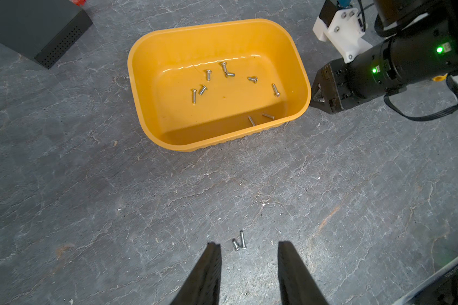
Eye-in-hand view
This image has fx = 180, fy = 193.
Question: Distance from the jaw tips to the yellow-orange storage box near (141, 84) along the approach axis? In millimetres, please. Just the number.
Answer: 200

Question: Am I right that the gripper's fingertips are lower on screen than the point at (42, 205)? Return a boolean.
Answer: true

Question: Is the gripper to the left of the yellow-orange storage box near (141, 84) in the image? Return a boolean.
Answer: false

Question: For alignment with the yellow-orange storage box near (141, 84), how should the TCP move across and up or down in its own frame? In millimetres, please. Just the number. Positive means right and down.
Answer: [-143, -50]

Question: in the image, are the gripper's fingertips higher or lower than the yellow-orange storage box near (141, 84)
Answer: lower

